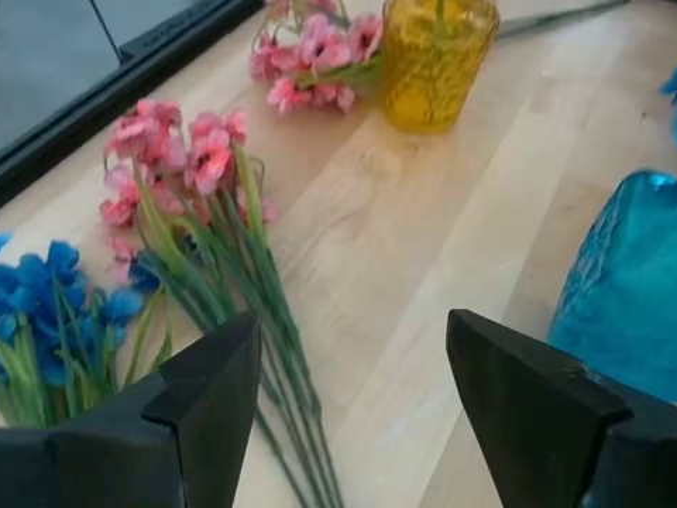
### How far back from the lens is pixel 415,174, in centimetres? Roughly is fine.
32 centimetres

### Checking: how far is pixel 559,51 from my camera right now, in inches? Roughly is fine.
16 inches

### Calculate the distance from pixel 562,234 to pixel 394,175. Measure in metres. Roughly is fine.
0.11 metres

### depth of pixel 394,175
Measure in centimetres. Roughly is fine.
32 centimetres

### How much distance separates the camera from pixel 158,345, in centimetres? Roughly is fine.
24 centimetres

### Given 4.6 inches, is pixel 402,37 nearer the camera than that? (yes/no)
no

